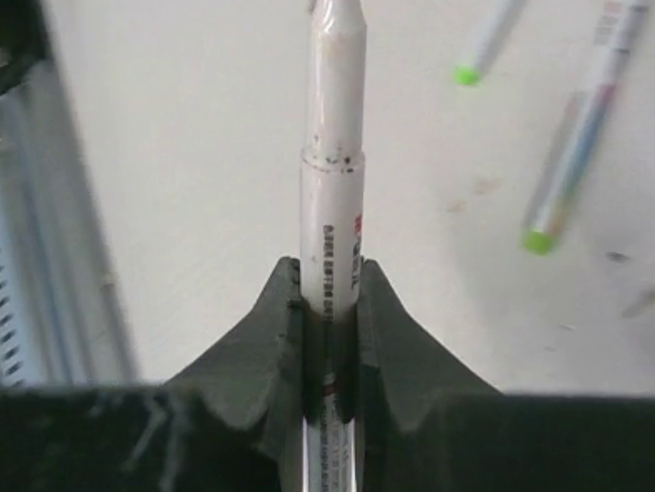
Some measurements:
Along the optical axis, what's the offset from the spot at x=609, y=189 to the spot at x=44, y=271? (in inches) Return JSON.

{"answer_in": 7.1}

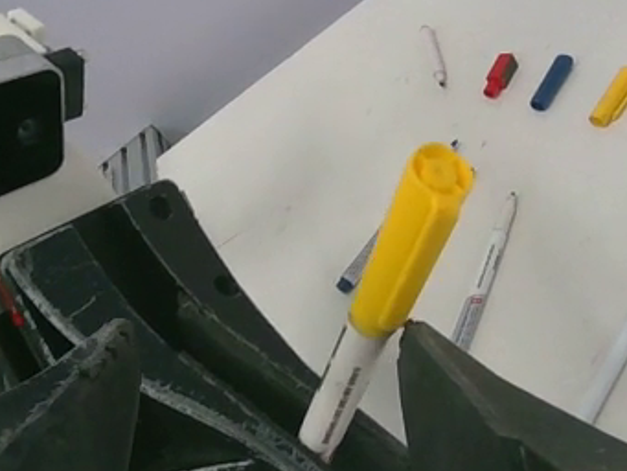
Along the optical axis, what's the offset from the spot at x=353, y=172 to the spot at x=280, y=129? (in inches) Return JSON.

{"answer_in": 4.1}

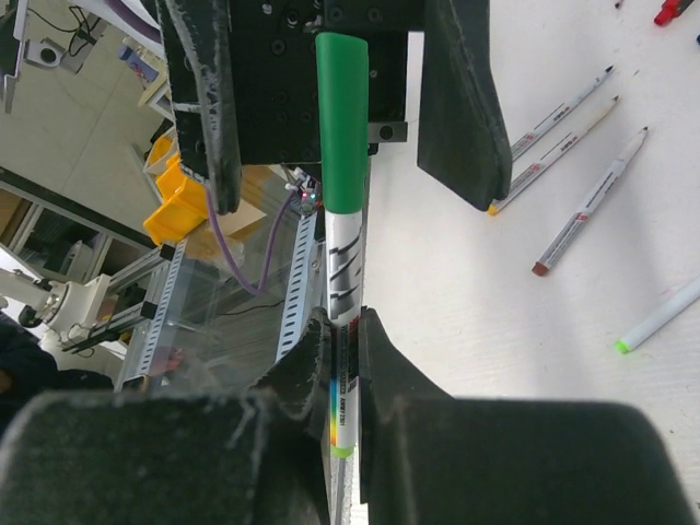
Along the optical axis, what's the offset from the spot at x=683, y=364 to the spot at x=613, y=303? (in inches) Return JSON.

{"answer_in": 1.5}

